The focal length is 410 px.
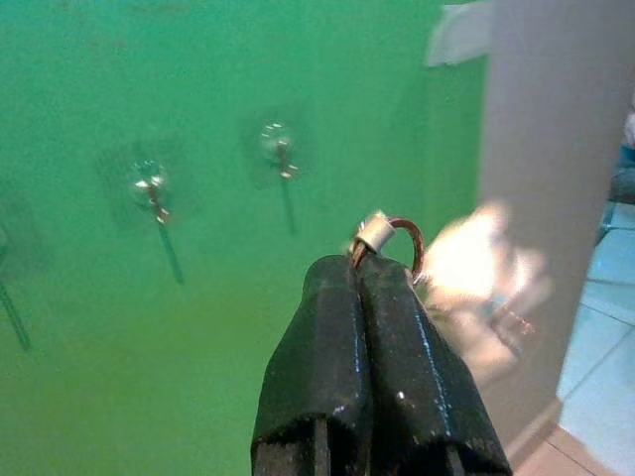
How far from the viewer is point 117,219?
0.22 meters

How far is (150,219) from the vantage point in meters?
0.23

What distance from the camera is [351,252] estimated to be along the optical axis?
3.88 inches

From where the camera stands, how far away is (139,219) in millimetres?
225

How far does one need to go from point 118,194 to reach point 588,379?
1.21m

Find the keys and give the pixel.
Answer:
(395, 239)

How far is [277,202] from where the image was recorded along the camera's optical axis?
271mm

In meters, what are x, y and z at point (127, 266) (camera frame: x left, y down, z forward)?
(0.111, 0.015, 0.231)

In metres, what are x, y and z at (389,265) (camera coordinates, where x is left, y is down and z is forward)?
(-0.015, 0.005, 0.086)

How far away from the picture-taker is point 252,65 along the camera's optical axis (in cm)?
22.9

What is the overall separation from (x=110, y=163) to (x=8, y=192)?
0.05 metres

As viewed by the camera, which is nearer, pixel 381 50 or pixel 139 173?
pixel 139 173

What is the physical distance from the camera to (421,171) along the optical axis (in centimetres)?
33.9

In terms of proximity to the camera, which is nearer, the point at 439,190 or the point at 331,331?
the point at 331,331

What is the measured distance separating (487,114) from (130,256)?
32.4 centimetres

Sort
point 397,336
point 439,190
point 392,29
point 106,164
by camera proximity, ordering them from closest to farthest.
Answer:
point 397,336 < point 106,164 < point 392,29 < point 439,190

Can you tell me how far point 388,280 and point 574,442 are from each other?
3.625 ft

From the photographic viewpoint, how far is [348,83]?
26.8 cm
